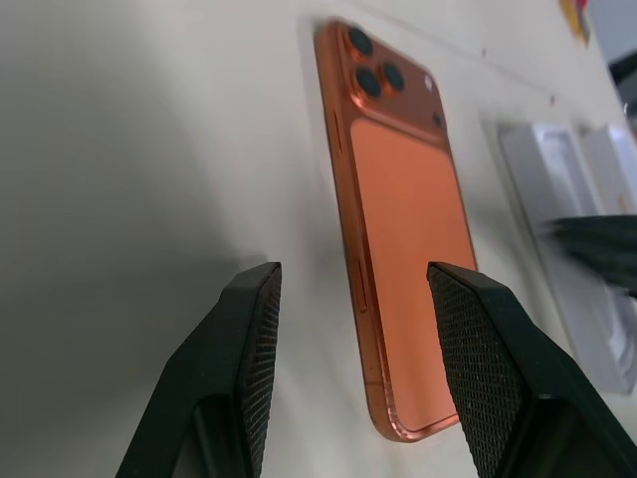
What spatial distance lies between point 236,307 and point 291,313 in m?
0.040

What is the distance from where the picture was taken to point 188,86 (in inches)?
4.42

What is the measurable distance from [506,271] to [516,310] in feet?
0.533

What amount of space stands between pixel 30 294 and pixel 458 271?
0.301 ft

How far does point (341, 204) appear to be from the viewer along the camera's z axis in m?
0.140

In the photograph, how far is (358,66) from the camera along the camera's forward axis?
0.154 metres

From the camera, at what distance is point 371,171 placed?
0.472ft

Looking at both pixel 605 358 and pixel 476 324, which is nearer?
pixel 476 324

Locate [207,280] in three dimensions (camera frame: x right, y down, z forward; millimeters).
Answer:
(-28, 10, 101)

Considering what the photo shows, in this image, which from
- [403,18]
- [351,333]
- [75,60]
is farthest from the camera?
[403,18]

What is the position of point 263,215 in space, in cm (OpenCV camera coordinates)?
(-1.6, -0.7, 11.7)

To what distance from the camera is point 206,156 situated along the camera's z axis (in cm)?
11.0

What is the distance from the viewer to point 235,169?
11.5 centimetres

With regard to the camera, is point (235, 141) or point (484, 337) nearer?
point (484, 337)

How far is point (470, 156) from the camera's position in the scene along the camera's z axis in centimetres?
22.7

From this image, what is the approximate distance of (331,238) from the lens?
134 millimetres

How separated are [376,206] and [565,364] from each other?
88mm
